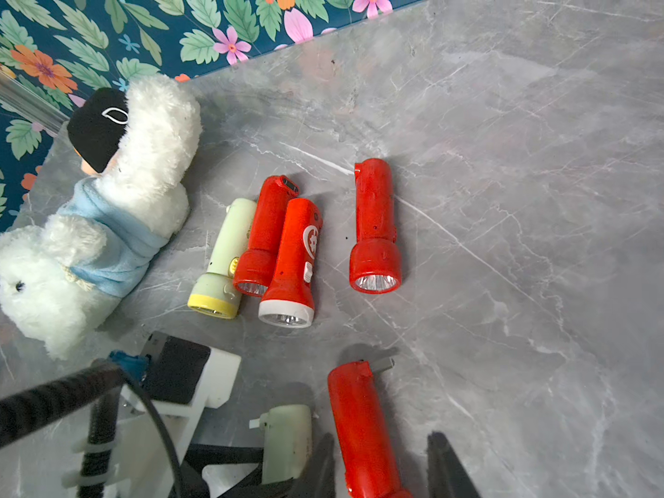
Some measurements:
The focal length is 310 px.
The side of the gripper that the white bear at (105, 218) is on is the left.
